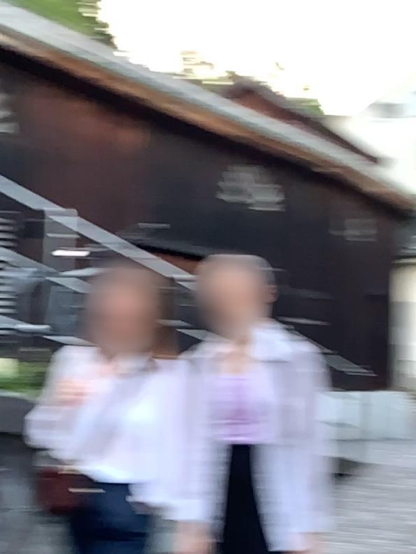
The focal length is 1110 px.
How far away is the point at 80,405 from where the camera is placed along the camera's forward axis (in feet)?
11.8

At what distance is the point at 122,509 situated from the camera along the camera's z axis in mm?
3499

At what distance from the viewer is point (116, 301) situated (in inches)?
143

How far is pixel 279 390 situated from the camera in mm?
3424

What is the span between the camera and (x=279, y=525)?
3.34m
